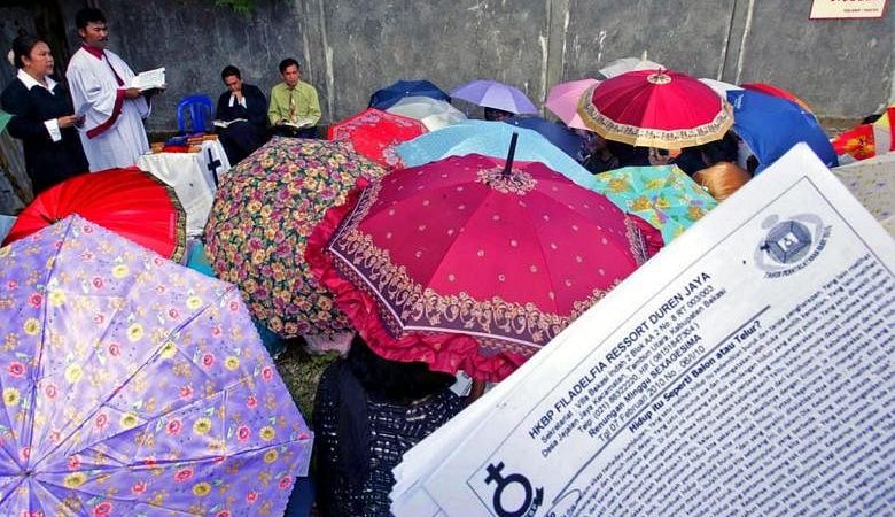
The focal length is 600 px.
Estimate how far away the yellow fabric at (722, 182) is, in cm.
394.5
